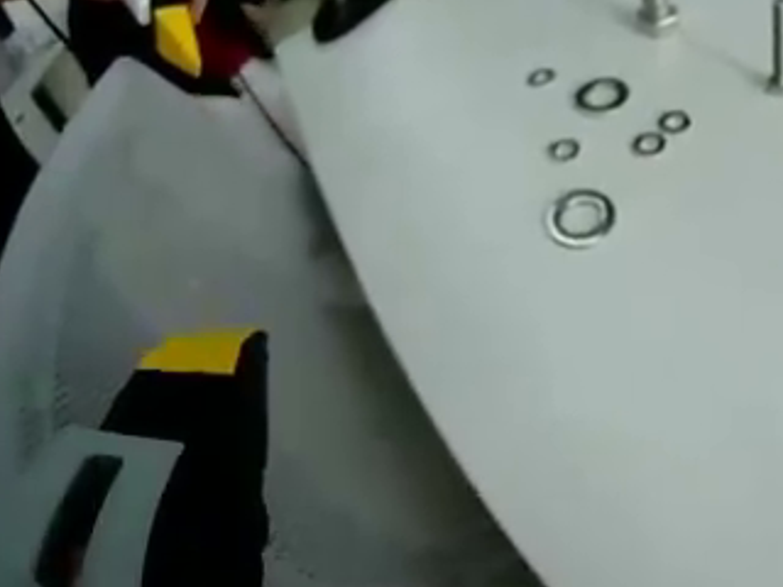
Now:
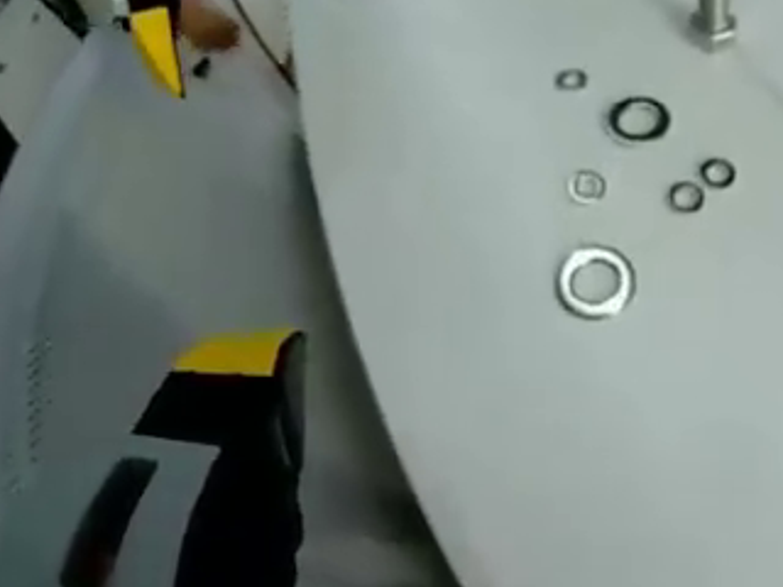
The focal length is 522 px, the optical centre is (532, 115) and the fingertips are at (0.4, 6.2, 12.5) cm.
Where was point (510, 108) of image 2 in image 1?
[490, 106]
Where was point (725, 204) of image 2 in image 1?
[684, 144]
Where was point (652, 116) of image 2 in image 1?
[612, 91]
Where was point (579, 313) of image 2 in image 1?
[566, 244]
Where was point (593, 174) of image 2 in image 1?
[567, 141]
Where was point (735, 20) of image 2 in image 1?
[676, 8]
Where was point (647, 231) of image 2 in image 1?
[619, 174]
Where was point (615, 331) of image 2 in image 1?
[601, 254]
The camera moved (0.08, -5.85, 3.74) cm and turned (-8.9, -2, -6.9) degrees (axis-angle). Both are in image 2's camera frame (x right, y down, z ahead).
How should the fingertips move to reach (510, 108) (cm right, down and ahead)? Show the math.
Match in image 1: (490, 106)
Lens distortion: small
Without the rotation = (490, 106) rotated by (8.9, 2, 6.9) degrees = (514, 20)
Disparity in y = 20 - 108 = -88 px
Pixels from centre = 20 - 115 = -95 px
Depth = (focal length * move down - pixels from centre * move ahead) / disparity = (522 * (-5.85) - (-95) * 3.74) / (-88) = (-3053.7 - (-355.3)) / (-88) = -2698.4 / (-88) = 30.7 cm
Right of the camera = (x - centre x) * depth / focal length = (510 - 532) * 30.7 / 522 = -1.3 cm
Down from the camera = (y - centre y) * depth / focal length = (108 - 115) * 30.7 / 522 = -0.4 cm
Offset = (right, down, depth) - fingertips = (-1.3, -0.4, 30.7) - (0.4, 6.2, 12.5) = (-1.7, -6.6, 18.2) cm
Between the fingers? no
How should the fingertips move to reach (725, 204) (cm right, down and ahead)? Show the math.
Match in image 1: (684, 144)
Lens distortion: small
Without the rotation = (684, 144) rotated by (8.9, 2, 6.9) degrees = (704, 82)
Disparity in y = 82 - 204 = -122 px
Pixels from centre = 82 - 115 = -33 px
Depth = (focal length * move down - pixels from centre * move ahead) / disparity = (522 * (-5.85) - (-33) * 3.74) / (-122) = (-3053.7 - (-123.42)) / (-122) = -2930.28 / (-122) = 24.0 cm
Right of the camera ≈ 9.4 cm
Down from the camera ≈ 4.4 cm
Offset = (right, down, depth) - fingertips = (9.4, 4.4, 24.0) - (0.4, 6.2, 12.5) = (9.0, -1.8, 11.5) cm
Between the fingers? no
